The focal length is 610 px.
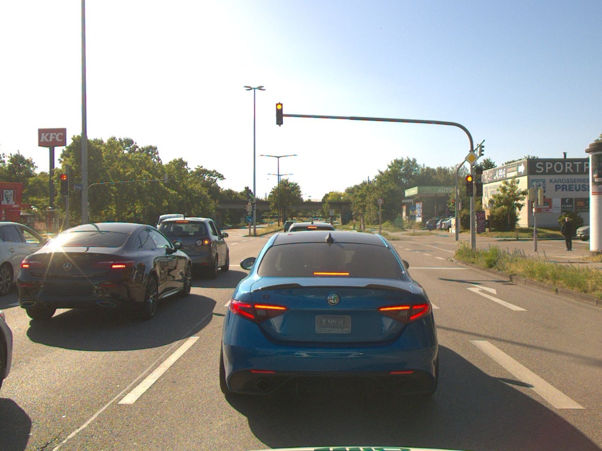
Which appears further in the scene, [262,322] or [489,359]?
[489,359]

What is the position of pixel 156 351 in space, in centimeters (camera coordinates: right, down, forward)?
(-169, 141, 723)

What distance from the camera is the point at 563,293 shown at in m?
13.4

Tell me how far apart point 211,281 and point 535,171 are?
45.6 meters

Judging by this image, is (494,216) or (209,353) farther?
(494,216)

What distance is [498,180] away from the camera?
208 ft

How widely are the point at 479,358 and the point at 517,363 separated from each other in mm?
442

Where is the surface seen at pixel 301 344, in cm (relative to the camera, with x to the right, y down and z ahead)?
(0, 85, 456)

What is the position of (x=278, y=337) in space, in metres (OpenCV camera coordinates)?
(-0.17, 0.80, 4.57)

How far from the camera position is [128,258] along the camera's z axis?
8.76 m

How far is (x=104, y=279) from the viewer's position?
28.1 ft

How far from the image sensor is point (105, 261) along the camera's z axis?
28.3 feet

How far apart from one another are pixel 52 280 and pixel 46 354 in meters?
1.76

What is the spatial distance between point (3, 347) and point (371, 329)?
296 centimetres

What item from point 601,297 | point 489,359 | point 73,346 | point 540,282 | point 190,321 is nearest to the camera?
point 489,359

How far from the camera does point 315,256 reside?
4684mm

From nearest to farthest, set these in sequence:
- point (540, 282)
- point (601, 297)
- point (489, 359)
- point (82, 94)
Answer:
point (489, 359), point (601, 297), point (540, 282), point (82, 94)

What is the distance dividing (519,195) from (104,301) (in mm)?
50142

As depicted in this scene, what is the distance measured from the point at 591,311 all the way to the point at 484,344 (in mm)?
4345

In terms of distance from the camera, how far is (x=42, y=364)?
659cm

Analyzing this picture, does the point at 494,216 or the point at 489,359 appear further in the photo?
the point at 494,216

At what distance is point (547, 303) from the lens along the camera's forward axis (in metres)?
11.8

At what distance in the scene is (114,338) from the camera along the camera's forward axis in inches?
320
